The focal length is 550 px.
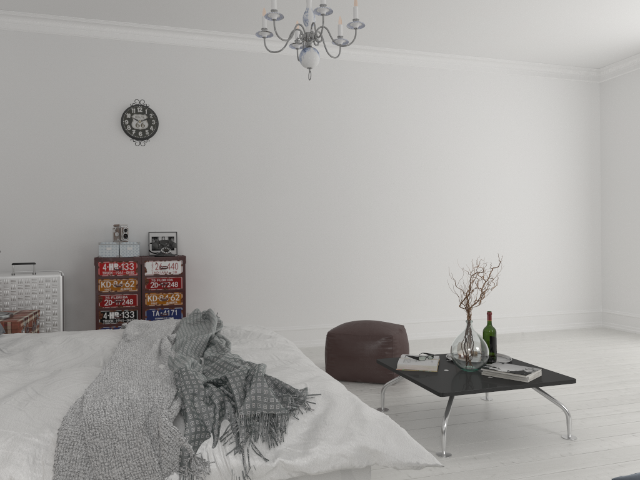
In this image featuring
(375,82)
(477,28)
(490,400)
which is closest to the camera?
(490,400)

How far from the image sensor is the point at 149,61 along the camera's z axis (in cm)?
509

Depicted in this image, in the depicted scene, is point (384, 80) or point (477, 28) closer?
point (477, 28)

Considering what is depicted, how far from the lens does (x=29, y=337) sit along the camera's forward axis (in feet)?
9.48

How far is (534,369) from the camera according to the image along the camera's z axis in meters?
2.99

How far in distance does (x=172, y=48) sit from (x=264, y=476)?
14.4ft

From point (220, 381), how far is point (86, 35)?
4.17 meters

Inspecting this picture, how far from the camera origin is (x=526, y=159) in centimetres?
628

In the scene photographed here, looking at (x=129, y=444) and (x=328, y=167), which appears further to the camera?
(x=328, y=167)

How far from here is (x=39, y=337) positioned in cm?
287

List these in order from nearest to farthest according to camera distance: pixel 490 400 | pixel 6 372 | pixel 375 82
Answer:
pixel 6 372 → pixel 490 400 → pixel 375 82

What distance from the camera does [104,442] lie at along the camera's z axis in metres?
1.64

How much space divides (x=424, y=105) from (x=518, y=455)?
405 cm

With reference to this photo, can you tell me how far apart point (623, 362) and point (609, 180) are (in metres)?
2.58

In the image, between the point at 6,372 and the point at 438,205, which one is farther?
the point at 438,205

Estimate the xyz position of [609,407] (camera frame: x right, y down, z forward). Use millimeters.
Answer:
(1805, 1046, 3454)

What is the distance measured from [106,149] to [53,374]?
3189 mm

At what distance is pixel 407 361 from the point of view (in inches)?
127

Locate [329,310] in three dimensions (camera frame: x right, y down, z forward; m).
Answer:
(0.09, 0.71, 5.60)

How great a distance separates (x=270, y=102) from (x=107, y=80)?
1503 mm

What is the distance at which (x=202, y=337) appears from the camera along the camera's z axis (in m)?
2.62

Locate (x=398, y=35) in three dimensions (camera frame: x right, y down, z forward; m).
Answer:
(0.76, -1.97, 5.34)

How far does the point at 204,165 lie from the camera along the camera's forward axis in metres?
5.24
